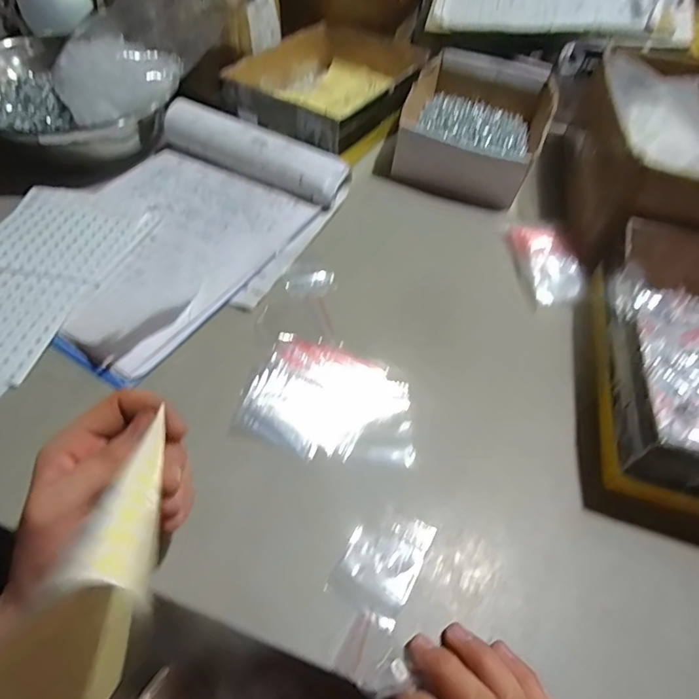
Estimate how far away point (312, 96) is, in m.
0.587
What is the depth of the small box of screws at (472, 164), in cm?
61.5
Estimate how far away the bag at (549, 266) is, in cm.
49.4
